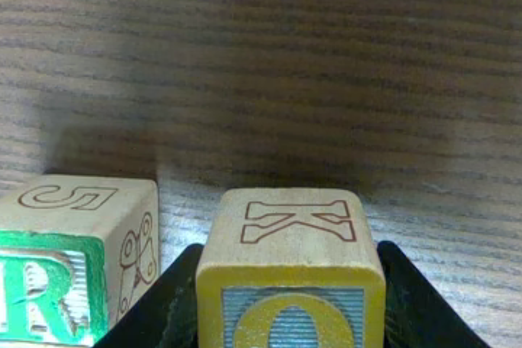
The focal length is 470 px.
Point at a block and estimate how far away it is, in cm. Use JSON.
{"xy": [289, 282], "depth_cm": 7.4}
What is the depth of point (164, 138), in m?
0.113
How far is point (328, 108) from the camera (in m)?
0.109
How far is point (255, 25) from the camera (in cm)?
10.7
